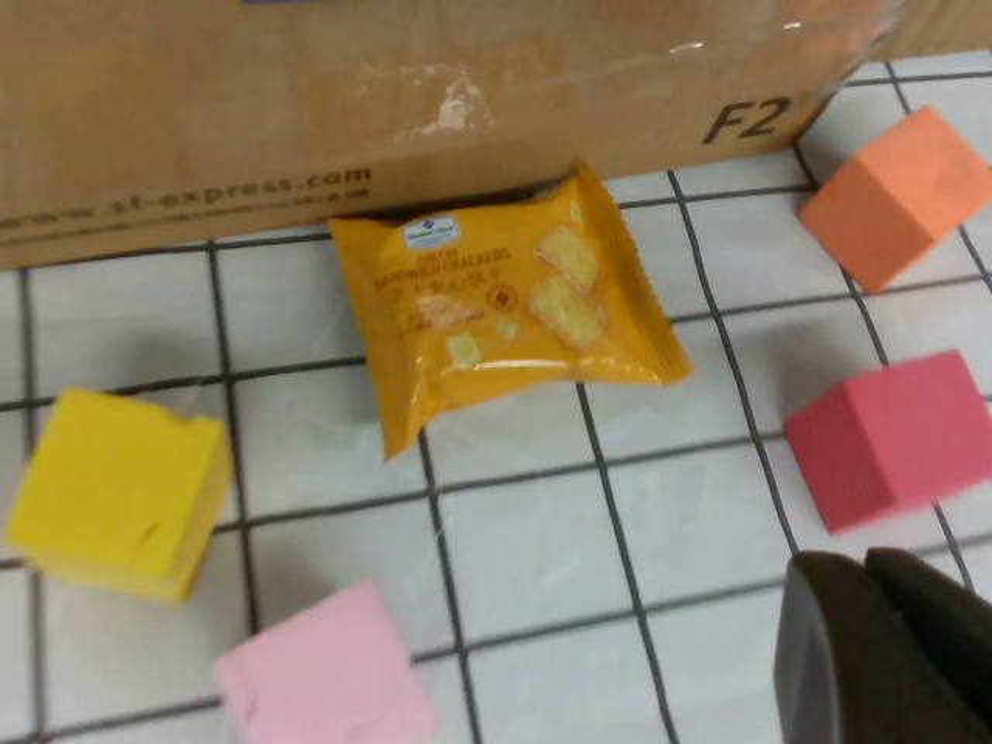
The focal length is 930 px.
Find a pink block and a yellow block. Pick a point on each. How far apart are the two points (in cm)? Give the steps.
Pink block: pixel (327, 688), depth ≈ 18.7 cm
Yellow block: pixel (117, 489), depth ≈ 19.6 cm
Gap in the image plane ≈ 6.0 cm
Depth gap = 19.6 − 18.7 = 0.9 cm
Total distance = √(gap in the image plane² + depth gap²) = √(6.0² + 0.9²) = 6.1 cm
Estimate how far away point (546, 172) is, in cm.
27.3
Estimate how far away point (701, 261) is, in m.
0.287
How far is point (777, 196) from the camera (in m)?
0.302
